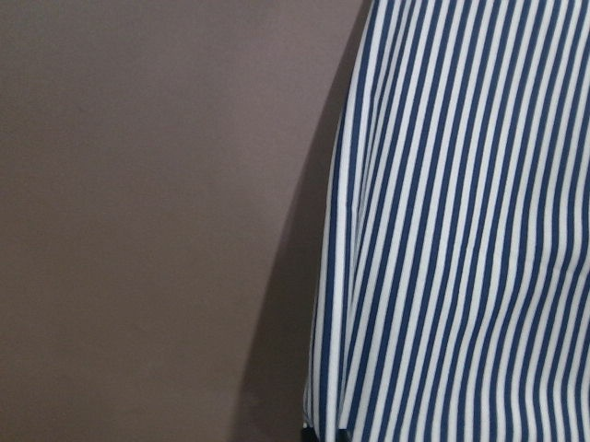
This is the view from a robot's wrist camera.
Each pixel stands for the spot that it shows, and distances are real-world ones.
> Q: distance between point (418, 304) and point (310, 284)? Roughly is fine. Tell me briefly.
The distance of point (418, 304) from point (310, 284) is about 5 centimetres.
> Can you measure point (445, 256) to point (274, 400)? Roughly is fine. Use a full sentence.
The direct distance between point (445, 256) and point (274, 400) works out to 10 centimetres.
> I'd like to know the distance between point (366, 121) and point (51, 119). Roughly is fine. Tell me briefly.
The 3D distance between point (366, 121) and point (51, 119) comes to 13 centimetres.
> the depth at point (366, 121)? Roughly is fine. Tell me briefly.
The distance from the camera to point (366, 121) is 17 centimetres.
> Judge whether point (310, 284) lies more than 39 centimetres away from the camera.
No
